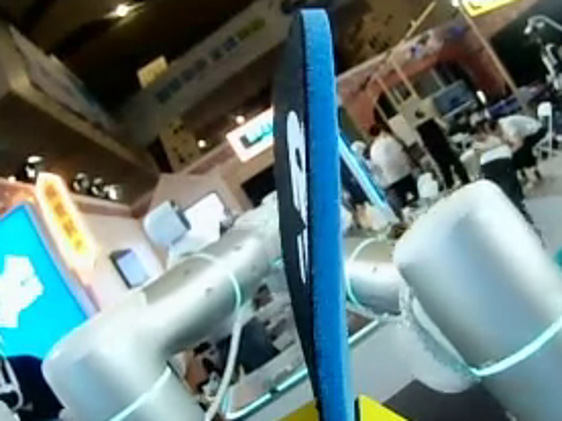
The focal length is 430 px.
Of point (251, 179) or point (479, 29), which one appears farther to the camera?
point (251, 179)

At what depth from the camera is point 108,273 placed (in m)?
5.401

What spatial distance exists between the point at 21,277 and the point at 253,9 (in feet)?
20.469

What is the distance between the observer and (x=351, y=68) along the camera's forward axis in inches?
266.03

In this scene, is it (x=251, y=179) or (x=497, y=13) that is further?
(x=251, y=179)

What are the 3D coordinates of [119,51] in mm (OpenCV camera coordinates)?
(-2705, -2598, 6356)

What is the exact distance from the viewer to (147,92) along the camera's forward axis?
22.617 ft

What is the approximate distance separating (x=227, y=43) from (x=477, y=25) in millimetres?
3956

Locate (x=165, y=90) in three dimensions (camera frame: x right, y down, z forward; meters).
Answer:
(-1.964, -2.015, 6.855)

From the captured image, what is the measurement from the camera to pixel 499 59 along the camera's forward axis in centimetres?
571.7

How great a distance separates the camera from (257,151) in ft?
22.823

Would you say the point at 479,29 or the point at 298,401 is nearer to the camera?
the point at 298,401

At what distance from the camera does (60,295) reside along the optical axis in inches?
52.53

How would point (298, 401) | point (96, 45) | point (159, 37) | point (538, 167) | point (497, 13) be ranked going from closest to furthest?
point (298, 401)
point (538, 167)
point (497, 13)
point (96, 45)
point (159, 37)

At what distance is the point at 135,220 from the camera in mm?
7238

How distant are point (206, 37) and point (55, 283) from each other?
6.443 metres

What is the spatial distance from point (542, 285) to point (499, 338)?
4.4 cm

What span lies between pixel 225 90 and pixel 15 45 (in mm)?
3613

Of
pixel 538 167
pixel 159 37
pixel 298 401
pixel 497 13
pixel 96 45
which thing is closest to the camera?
pixel 298 401

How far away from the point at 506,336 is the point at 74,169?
662.9 centimetres

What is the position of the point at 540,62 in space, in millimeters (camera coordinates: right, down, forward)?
(3893, -2399, 5457)

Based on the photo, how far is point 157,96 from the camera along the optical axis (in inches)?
271.03

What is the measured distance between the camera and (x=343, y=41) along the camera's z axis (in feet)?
22.110
